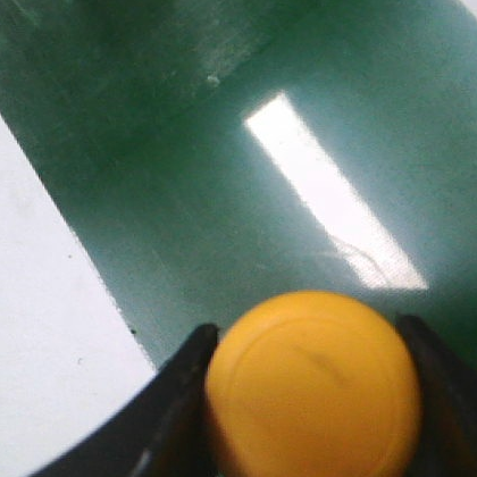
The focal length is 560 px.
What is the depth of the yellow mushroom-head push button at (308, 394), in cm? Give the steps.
Real size ≈ 3.4 cm
Edges: (207, 394), (419, 394)
Size in the image = 419 - 207 = 212 px
Depth = focal length · real size / size in the image = 560 · 3.4 / 212 = 9.0 cm
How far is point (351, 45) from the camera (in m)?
0.184
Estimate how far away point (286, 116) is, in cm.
18.3
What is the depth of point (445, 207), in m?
0.169
